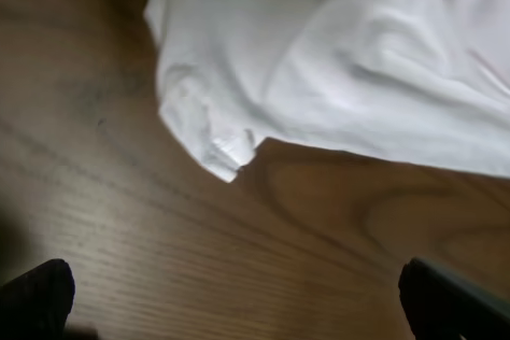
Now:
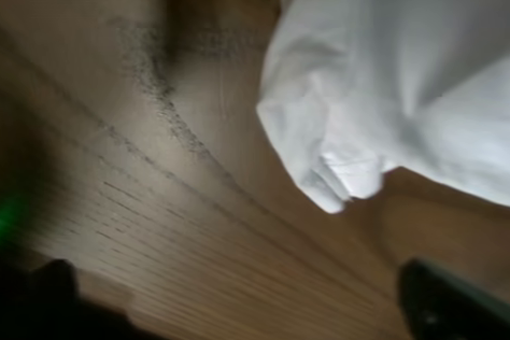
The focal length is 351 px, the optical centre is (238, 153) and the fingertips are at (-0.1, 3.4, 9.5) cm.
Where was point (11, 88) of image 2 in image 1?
out of view
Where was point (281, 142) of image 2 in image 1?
[181, 134]
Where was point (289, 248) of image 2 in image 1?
[214, 223]
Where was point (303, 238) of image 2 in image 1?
[221, 211]
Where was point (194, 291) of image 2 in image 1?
[151, 288]
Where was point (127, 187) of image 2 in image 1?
[82, 204]
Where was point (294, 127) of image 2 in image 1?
[187, 122]
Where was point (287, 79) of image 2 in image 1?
[171, 87]
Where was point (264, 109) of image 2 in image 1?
[163, 111]
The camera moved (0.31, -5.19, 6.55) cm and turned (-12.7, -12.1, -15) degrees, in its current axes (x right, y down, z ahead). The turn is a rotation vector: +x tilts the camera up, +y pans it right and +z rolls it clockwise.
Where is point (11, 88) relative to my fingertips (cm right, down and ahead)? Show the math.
Match in image 1: out of view, so can't triangulate
Depth ≈ 13.0 cm
Right of the camera = (x − centre x) × depth ÷ focal length = (11 − 238) × 13.0 ÷ 351 = -8.4 cm
Down from the camera = (y − centre y) × depth ÷ focal length = (88 − 153) × 13.0 ÷ 351 = -2.4 cm
Offset = (right, down, depth) − fingertips = (-8.4, -2.4, 13.0) − (-0.1, 3.4, 9.5) = (-8.3, -5.8, 3.5) cm
Between the fingers? no
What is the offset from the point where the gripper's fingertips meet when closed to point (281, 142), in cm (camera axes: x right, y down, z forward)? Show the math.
Match in image 1: (181, 134)
Lens distortion: small
Without the rotation = (181, 134) rotated by (12.7, 12.1, 15) degrees = (272, 50)
Parallax in y = 50 − 142 = -92 px
Pixels from centre = 50 − 153 = -103 px
Depth = (focal length × move down − pixels from centre × move ahead) ÷ parallax = (351 × (-5.19) − (-103) × 6.55) ÷ (-92) = (-1821.69 − (-674.65)) ÷ (-92) = -1147.04 ÷ (-92) = 12.5 cm
Right of the camera = (x − centre x) × depth ÷ focal length = (281 − 238) × 12.5 ÷ 351 = 1.5 cm
Down from the camera = (y − centre y) × depth ÷ focal length = (142 − 153) × 12.5 ÷ 351 = -0.4 cm
Offset = (right, down, depth) − fingertips = (1.5, -0.4, 12.5) − (-0.1, 3.4, 9.5) = (1.6, -3.8, 3.0) cm
Between the fingers? no
